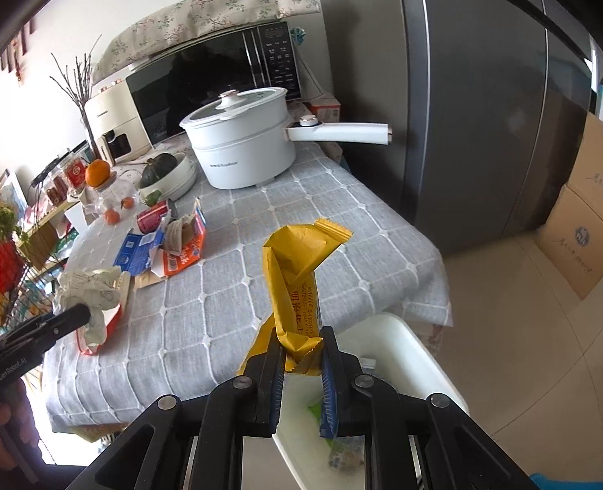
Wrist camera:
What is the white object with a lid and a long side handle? A cooking pot
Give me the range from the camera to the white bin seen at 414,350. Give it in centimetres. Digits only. 28.4
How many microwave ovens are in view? One
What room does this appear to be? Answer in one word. Kitchen
